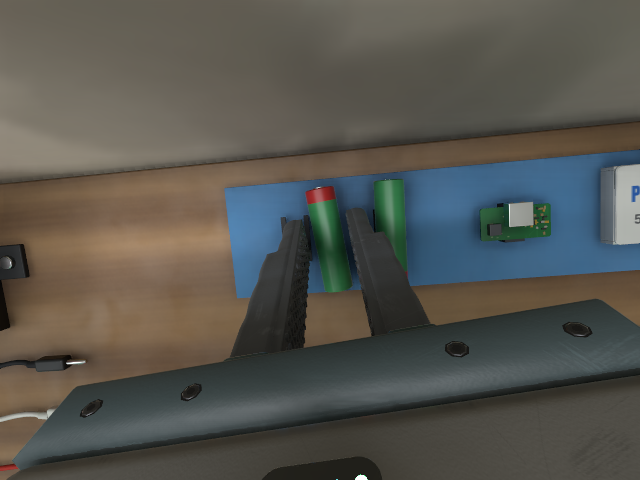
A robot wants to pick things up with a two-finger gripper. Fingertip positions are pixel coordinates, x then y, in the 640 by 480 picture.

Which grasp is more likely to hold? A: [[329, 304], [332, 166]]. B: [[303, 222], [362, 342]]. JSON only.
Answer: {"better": "A", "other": "finger_hits_object"}

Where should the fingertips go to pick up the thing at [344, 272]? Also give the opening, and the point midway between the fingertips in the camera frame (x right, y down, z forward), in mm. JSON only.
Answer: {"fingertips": [[298, 244], [360, 232]], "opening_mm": 41, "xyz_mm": [6, -1, 213]}

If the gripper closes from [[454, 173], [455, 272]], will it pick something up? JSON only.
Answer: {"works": false, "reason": "misses"}

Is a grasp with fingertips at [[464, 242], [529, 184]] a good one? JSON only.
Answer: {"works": true}

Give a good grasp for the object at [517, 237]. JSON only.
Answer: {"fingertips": [[508, 258], [510, 183]]}

